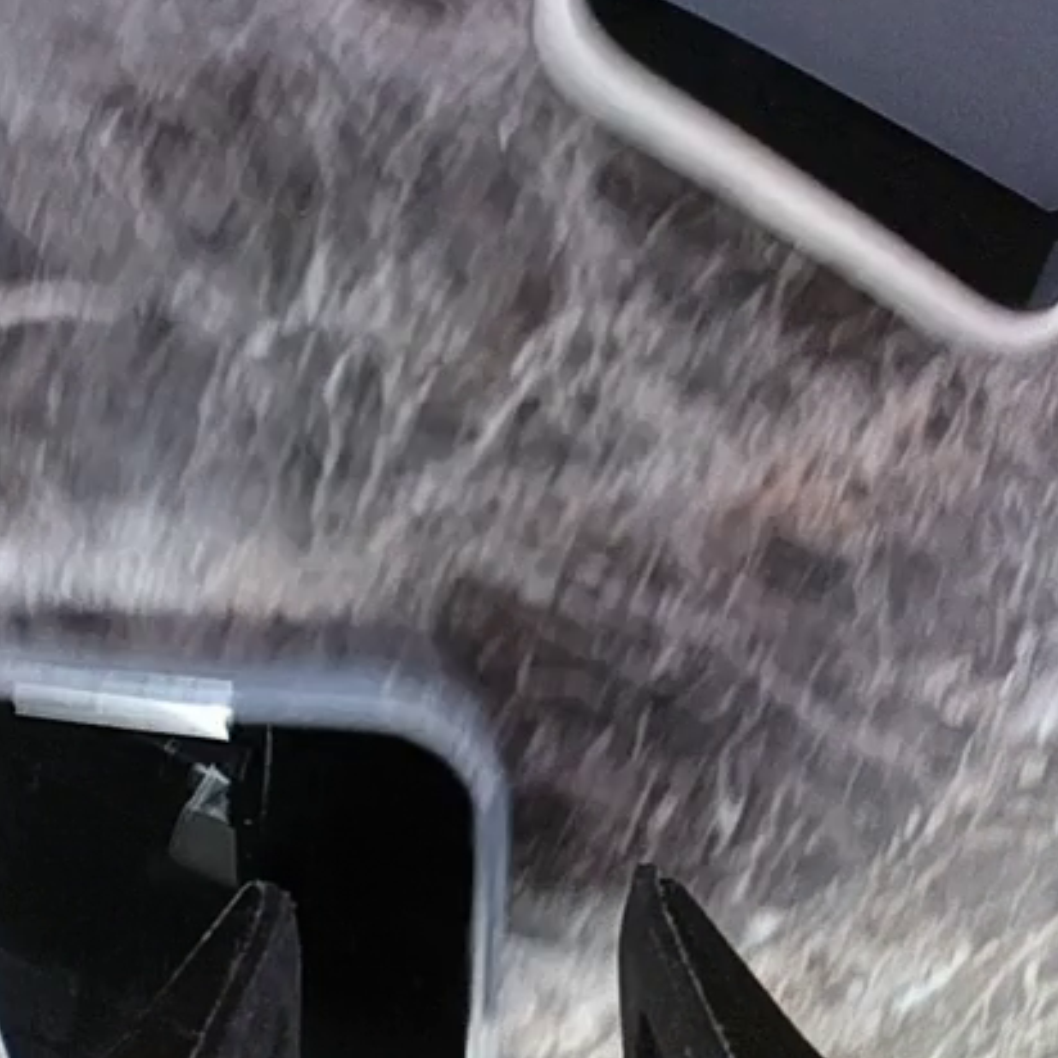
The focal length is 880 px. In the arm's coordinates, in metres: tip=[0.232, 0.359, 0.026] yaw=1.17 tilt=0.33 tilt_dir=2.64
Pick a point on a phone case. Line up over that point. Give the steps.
Phone case: at (650, 114)
Going straight down, the gripper lands at: (461, 906)
Offset right in the image ≈ 0.020 m
Offset up in the image ≈ 0.090 m
Image right, in the arm's axes = (cos(yaw), sin(yaw)) = (cos(1.17), sin(1.17)) = (0.390, 0.921)
Image up, in the arm's axes = (-sin(yaw), cos(yaw)) = (-0.921, 0.390)
Move = offset right × image right + offset up × image up = 0.020 × (0.390, 0.921) + 0.090 × (-0.921, 0.390) = (-0.075, 0.054) m
New position = tip + move = (0.232, 0.359) + (-0.075, 0.054) = (0.157, 0.413) m
Distance to move = √((-0.075)² + 0.054²) = 0.092 m
Lined up already (within 0.02 m)? 0.092 ≥ 0.02, so no
